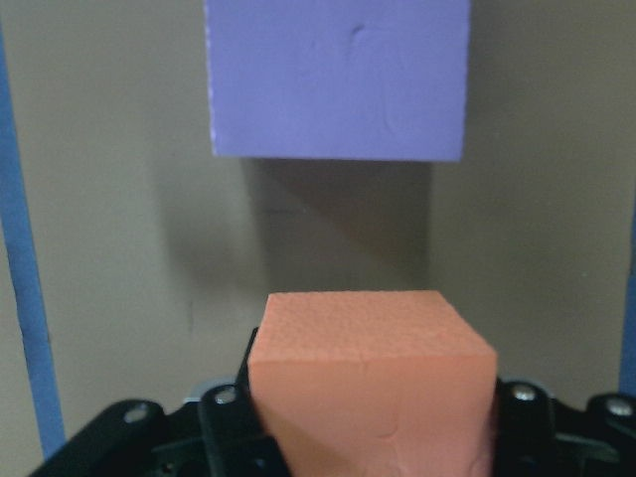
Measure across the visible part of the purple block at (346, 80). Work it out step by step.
Actual size ≈ 6.1 cm
Opposite edges: (210, 80), (465, 80)
Size in pixels = 465 − 210 = 255 px
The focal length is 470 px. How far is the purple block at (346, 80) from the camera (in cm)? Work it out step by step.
Distance = focal length × actual size ÷ size in pixels = 470 × 6.1 ÷ 255 = 11.2 cm
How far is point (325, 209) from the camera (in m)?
0.177
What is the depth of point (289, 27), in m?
0.109
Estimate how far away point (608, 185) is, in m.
0.183
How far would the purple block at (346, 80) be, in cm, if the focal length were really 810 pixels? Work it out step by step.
Distance = focal length × actual size ÷ size in pixels = 810 × 6.1 ÷ 255 = 19.4 cm
